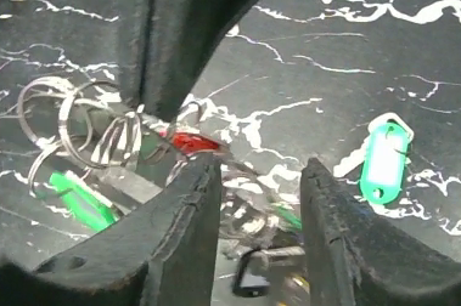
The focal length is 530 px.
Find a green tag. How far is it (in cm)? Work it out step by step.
Position in the image: (388, 136)
Edge pixels: (365, 158), (404, 166)
Apparent size = √((404 − 365)² + (166 − 158)²) = 40 px
Actual size ≈ 2.2 cm
Depth = focal length × actual size / apparent size = 530 × 2.2 / 40 = 29.1 cm
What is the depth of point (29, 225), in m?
0.32
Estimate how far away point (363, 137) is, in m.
0.32
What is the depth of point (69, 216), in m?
0.32
